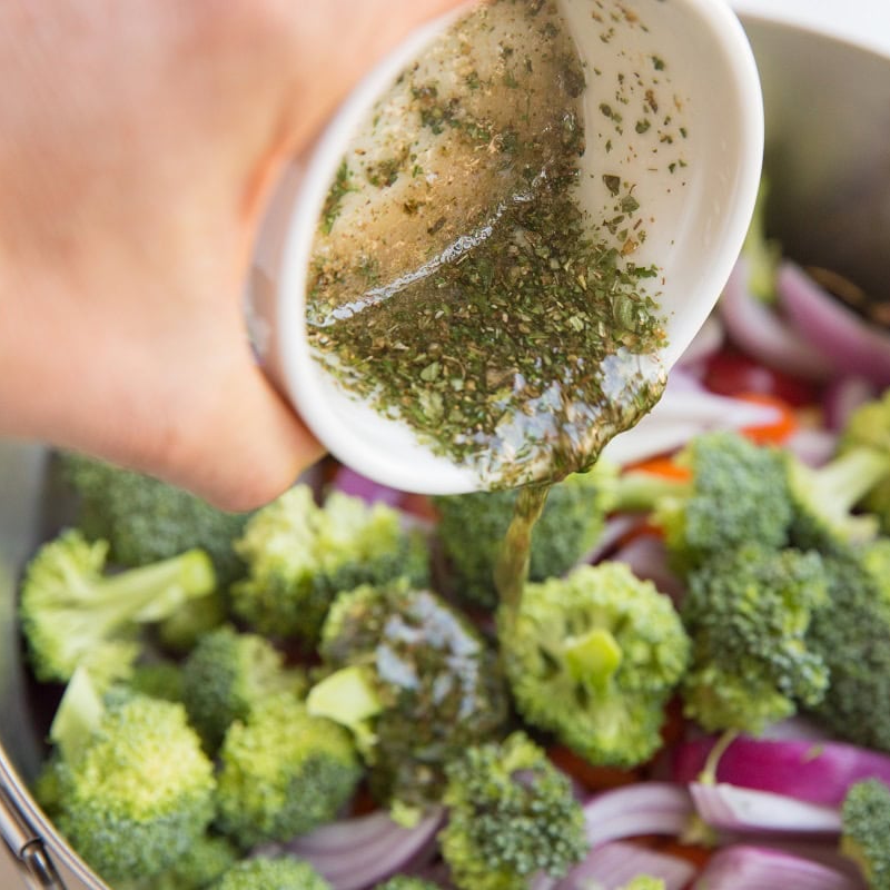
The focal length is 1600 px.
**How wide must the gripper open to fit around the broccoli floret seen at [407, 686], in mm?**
39

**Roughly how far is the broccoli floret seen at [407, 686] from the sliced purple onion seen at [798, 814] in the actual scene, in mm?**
84

